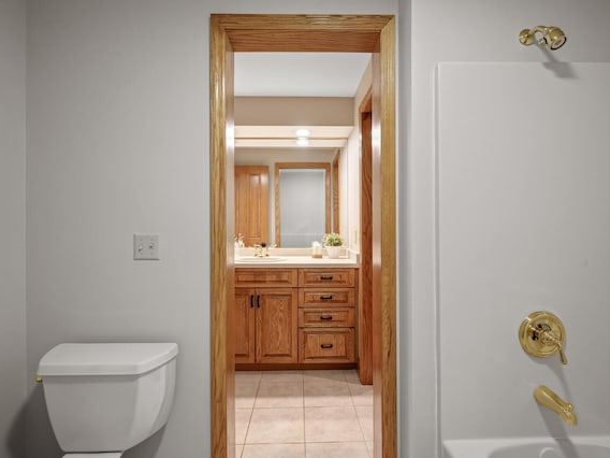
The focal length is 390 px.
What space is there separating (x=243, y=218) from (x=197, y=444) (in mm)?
2696

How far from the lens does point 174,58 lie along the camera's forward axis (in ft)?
5.27

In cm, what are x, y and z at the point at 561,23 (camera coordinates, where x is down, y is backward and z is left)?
(-79, -152, -99)

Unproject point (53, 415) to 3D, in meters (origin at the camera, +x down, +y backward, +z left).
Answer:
(0.65, -1.37, 0.88)

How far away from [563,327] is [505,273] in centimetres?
29

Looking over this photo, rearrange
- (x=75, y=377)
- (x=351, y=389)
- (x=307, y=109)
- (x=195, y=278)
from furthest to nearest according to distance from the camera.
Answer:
(x=307, y=109) → (x=351, y=389) → (x=195, y=278) → (x=75, y=377)

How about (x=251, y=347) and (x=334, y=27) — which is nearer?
(x=334, y=27)

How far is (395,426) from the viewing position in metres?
1.58

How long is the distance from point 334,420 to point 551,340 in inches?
61.9

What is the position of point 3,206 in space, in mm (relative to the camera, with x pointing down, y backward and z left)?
(-84, -1504, 1149)

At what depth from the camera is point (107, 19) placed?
160 cm

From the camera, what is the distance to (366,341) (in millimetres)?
3125

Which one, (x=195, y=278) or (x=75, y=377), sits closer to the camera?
(x=75, y=377)

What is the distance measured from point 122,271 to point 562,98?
1.83m

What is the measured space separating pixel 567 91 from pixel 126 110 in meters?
1.72

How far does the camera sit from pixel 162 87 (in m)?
1.61

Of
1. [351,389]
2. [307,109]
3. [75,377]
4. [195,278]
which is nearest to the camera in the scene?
[75,377]

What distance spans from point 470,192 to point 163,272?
124cm

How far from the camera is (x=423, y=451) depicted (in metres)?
1.49

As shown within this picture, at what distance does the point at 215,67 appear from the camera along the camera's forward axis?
5.24 feet

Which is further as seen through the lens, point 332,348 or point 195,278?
point 332,348

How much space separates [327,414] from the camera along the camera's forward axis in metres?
2.64

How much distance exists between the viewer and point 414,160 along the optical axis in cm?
149
